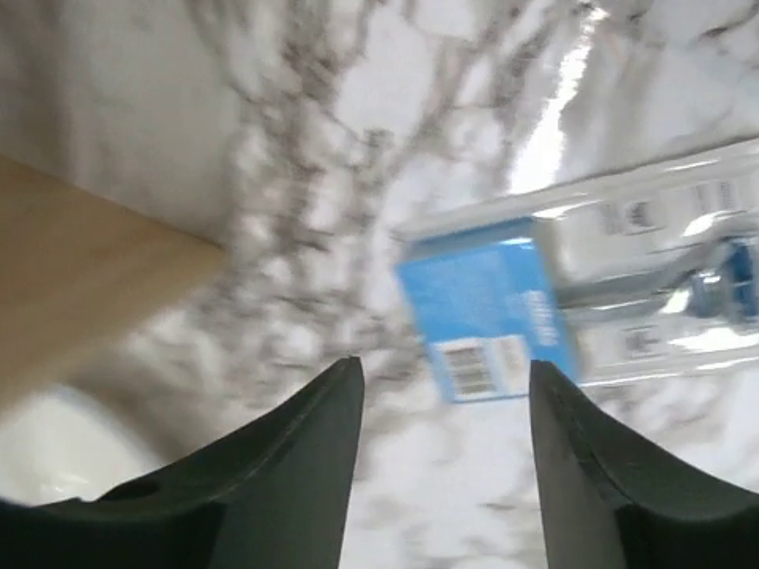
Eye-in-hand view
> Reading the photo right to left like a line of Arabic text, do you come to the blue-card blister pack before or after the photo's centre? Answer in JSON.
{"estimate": "before"}
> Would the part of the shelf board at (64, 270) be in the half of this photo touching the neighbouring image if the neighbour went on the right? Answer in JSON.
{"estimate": "no"}
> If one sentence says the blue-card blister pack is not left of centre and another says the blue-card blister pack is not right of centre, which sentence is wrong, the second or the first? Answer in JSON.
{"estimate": "the second"}
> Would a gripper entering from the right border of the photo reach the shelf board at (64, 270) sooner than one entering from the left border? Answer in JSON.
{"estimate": "no"}
